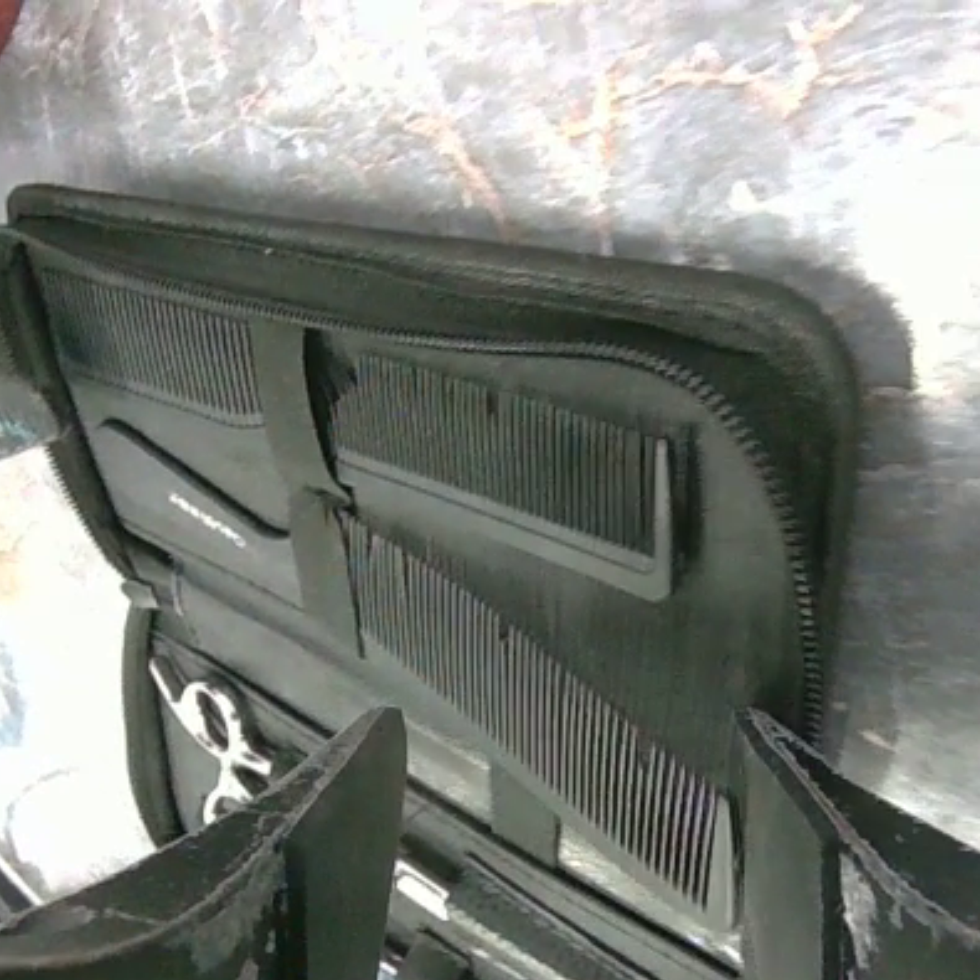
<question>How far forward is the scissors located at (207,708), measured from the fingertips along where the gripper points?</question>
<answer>7.4 cm.</answer>
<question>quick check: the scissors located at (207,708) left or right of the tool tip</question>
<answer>Left.</answer>
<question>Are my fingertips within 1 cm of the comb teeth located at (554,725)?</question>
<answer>No.</answer>
